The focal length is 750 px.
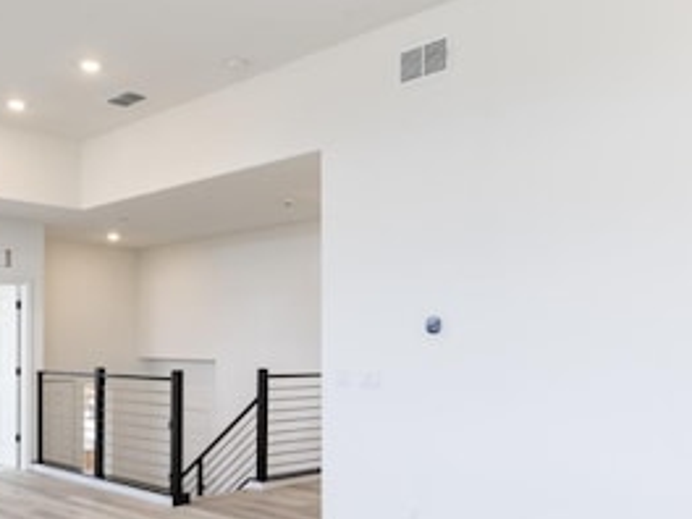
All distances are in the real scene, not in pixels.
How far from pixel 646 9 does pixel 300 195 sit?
350cm

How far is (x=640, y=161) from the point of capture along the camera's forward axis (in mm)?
3883

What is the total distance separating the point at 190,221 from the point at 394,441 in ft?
13.8

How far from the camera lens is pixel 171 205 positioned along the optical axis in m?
7.13

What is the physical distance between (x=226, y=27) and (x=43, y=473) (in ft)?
16.3

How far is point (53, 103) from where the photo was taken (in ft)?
20.2

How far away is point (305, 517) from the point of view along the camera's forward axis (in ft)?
18.6

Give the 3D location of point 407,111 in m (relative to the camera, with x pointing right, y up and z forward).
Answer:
(0.34, 0.88, 4.80)

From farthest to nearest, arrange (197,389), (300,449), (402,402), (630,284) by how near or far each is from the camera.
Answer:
(197,389), (300,449), (402,402), (630,284)

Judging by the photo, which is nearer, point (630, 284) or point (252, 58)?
point (630, 284)

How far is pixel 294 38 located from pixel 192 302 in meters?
4.91

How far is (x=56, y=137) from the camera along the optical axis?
7.09 metres

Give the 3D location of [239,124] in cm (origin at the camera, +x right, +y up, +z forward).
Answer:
(-84, 101, 581)

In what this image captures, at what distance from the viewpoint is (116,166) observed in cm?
691

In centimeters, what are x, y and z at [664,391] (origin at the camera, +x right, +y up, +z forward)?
(147, -64, 369)

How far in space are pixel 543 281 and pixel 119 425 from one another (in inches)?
277

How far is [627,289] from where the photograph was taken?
3854 millimetres

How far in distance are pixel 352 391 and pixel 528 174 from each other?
1.73 meters

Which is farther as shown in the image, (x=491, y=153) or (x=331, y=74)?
(x=331, y=74)

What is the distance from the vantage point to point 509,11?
4.42 meters

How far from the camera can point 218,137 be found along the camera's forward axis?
5.96 metres

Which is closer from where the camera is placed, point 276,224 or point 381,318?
point 381,318

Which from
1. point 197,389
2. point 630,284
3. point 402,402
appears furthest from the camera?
point 197,389
